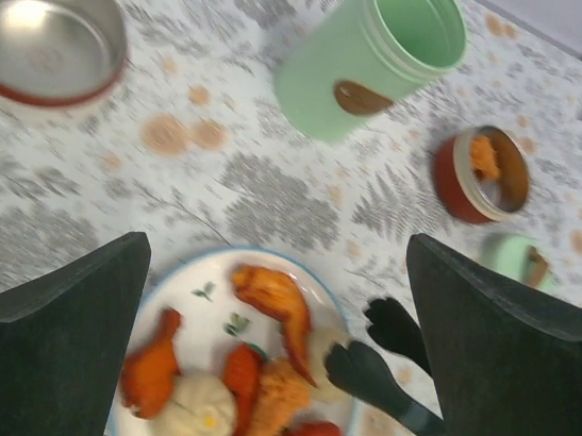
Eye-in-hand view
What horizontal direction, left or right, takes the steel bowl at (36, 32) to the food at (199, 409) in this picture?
Right
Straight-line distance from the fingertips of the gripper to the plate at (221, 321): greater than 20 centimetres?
Yes
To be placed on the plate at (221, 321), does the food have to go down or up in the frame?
Up
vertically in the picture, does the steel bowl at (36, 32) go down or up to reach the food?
Down
